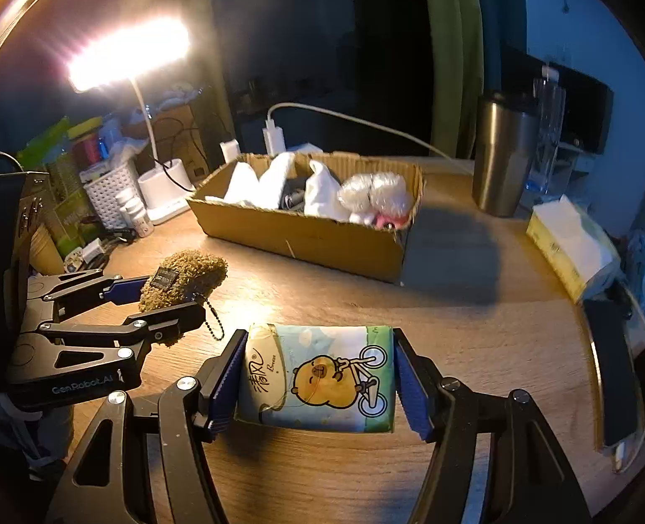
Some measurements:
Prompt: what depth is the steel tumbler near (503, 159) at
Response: 9.3 in

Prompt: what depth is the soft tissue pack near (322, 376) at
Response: 3.7 in

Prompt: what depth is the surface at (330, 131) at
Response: 30.6 in

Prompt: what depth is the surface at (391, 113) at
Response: 30.0 in

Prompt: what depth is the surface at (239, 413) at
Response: 3.4 in

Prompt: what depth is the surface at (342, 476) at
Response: 4.9 in

